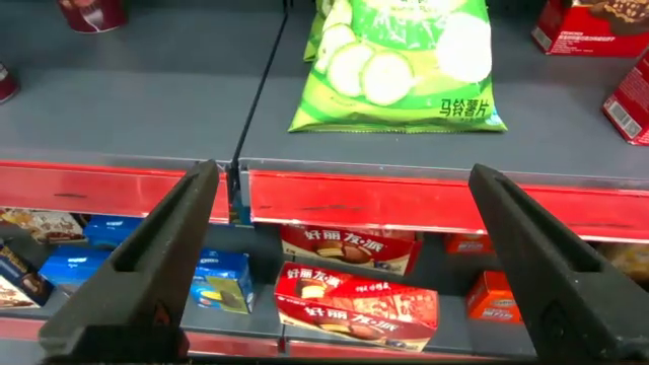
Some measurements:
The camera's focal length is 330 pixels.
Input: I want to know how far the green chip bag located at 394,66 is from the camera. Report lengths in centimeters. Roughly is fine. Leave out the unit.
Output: 24
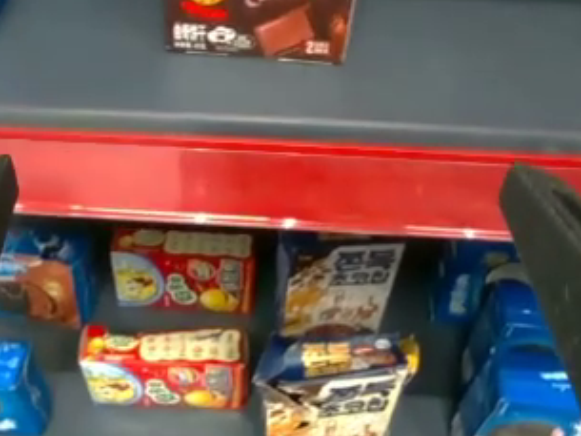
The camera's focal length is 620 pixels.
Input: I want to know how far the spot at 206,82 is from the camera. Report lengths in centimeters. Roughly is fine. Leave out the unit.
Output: 29
